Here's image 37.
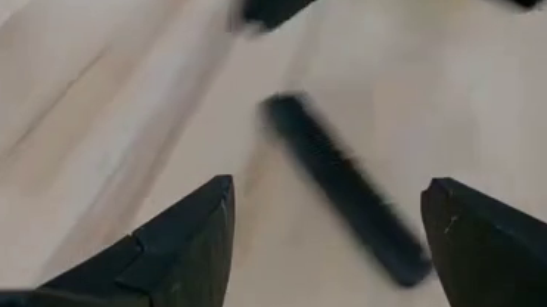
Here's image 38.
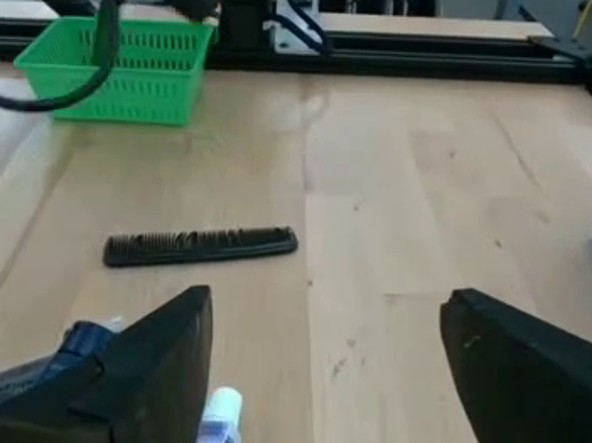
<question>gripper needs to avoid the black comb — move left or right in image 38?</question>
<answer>right</answer>
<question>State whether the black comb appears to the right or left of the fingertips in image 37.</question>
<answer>right</answer>
